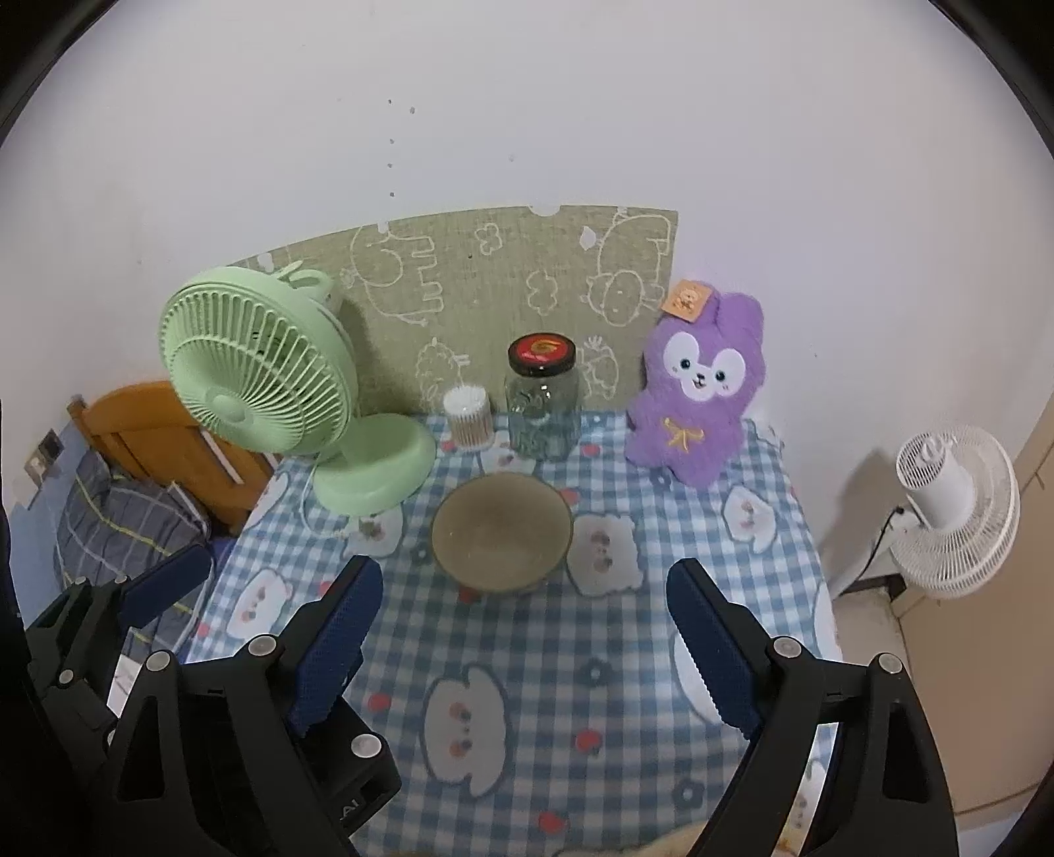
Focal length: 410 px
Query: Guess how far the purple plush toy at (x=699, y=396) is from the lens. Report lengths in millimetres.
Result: 389
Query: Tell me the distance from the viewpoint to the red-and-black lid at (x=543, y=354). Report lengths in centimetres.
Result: 41.0
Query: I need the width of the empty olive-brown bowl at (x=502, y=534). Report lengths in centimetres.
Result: 12.6
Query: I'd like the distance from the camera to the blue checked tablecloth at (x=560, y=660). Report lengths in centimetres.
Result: 32.5
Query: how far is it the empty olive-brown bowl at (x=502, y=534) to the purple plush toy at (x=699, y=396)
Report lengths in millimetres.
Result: 244
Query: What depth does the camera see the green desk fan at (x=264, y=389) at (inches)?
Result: 10.6
